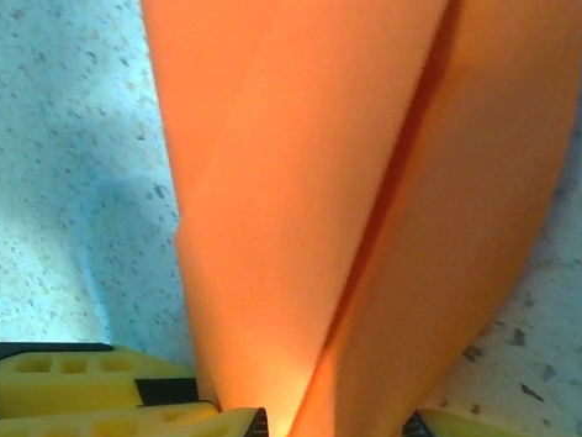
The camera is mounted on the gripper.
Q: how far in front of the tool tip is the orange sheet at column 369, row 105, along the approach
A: about 1.4 cm
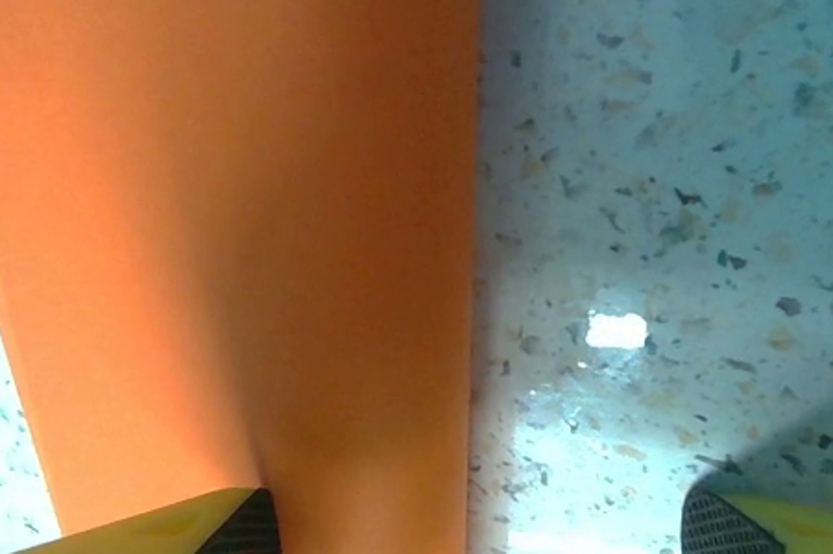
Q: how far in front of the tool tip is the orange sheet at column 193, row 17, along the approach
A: about 1.8 cm
